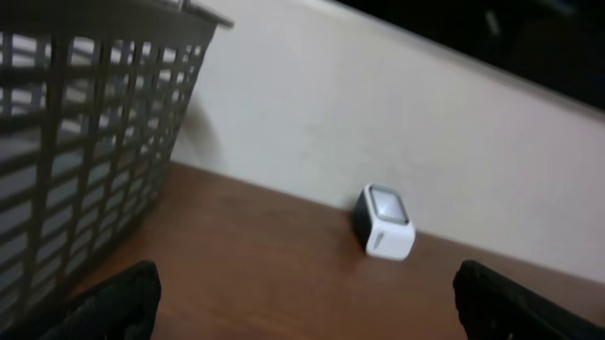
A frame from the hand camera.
[request] For the tool to point directly at the basket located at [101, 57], does it move up or down in the camera picture? Reply in plain English.
[reply] Needs to go up.
[request] How far sideways must you move the gripper to be aligned with the basket? Reply in plain English.
[reply] It comes to 0.118m to the left.
[request] I want to know how far the basket is from the camera. Reply in plain English.
[reply] Close to 0.177m.
